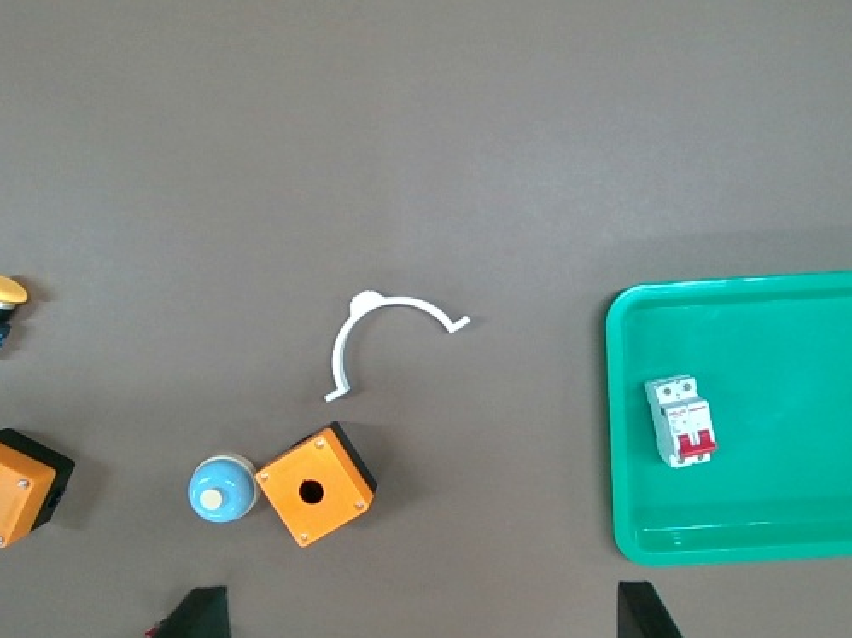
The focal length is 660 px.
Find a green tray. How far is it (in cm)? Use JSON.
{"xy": [840, 377], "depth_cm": 61.6}
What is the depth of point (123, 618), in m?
0.660
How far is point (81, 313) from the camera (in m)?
0.621
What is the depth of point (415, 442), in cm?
63.2
